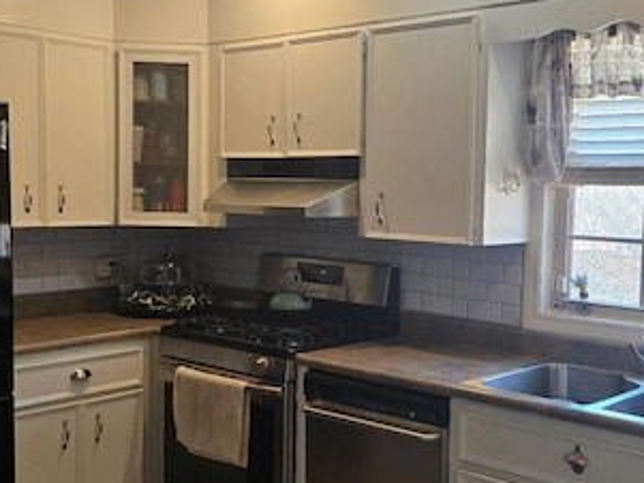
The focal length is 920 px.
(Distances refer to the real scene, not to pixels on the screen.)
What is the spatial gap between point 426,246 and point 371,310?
364 mm

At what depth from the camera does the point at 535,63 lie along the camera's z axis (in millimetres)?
3192

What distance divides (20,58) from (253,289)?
4.71ft

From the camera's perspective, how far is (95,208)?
388cm

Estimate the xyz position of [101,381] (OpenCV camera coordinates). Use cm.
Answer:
(-87, 55, 363)

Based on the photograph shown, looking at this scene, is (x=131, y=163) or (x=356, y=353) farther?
(x=131, y=163)

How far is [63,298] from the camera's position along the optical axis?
4084 mm

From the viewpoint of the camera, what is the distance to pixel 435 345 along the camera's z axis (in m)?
3.46

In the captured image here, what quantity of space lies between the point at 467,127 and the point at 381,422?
1037 millimetres

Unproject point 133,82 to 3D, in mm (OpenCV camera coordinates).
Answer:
(-807, -683, 3964)

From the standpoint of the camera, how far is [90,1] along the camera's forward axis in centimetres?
382

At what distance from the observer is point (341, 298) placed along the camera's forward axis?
3.81m

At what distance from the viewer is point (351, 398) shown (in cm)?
306

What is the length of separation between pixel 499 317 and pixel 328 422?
0.76m

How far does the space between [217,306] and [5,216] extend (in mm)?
1321

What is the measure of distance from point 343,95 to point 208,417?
4.35 ft

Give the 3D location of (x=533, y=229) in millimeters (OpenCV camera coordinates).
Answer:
(762, -42, 3271)

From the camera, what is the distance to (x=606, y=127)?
10.2 feet

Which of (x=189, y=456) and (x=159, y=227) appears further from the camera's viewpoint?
(x=159, y=227)

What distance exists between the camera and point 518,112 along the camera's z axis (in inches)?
127

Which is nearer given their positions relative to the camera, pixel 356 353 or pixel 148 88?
pixel 356 353
